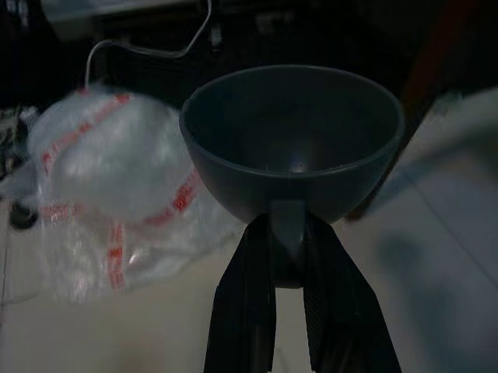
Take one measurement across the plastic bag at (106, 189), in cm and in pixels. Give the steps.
Real size ≈ 49.6 cm
Edges: (57, 103), (158, 278)
Apparent size = √((158 - 57)² + (278 - 103)²) = 202 px
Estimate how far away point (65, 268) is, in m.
0.746
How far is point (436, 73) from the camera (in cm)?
45.1
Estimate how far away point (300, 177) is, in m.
0.094
